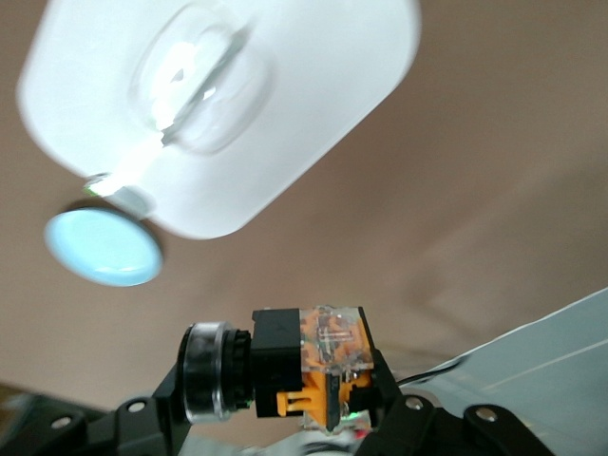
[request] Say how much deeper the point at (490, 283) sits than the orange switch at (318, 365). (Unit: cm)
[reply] 56.5 centimetres, approximately.
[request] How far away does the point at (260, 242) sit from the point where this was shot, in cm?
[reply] Maybe 64.3 centimetres.
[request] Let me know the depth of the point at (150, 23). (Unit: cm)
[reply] I'd estimate 28.1 centimetres.
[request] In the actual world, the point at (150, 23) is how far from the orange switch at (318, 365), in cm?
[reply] 28.9 centimetres or so.
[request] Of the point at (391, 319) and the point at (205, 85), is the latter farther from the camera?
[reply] No.
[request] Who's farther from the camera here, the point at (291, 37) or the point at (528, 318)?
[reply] It would be the point at (528, 318).
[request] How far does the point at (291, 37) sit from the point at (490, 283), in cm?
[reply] That's roughly 59.0 centimetres.
